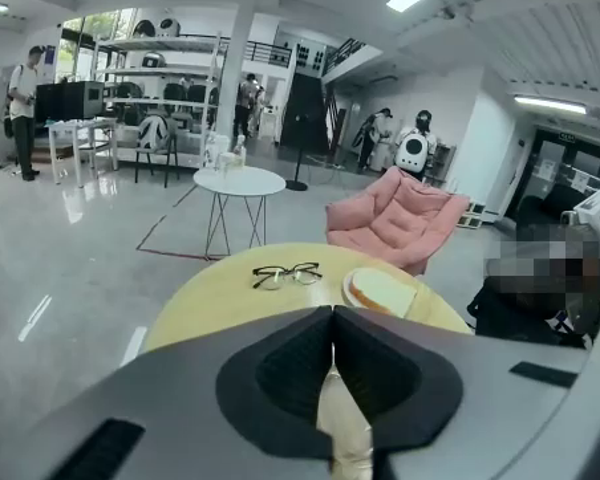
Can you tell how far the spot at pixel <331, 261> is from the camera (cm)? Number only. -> 50.3
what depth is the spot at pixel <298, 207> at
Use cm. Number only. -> 246.6
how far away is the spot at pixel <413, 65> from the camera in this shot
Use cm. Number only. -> 262.0
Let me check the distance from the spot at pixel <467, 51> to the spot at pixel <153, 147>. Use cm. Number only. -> 457.0
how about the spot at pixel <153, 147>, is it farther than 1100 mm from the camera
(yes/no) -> yes
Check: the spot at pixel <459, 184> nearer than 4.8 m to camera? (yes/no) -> yes
